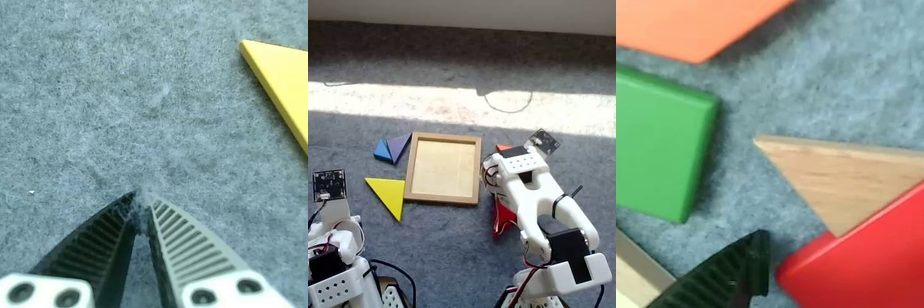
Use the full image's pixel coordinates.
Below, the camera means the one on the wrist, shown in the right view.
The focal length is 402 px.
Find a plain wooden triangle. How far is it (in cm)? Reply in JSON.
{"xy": [850, 176], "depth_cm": 10.2}
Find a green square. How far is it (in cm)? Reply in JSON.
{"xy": [631, 137], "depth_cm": 10.1}
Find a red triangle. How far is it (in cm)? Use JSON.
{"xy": [890, 278], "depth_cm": 11.3}
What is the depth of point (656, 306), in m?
0.088
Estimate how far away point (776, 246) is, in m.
0.122
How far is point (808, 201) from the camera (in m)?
0.105
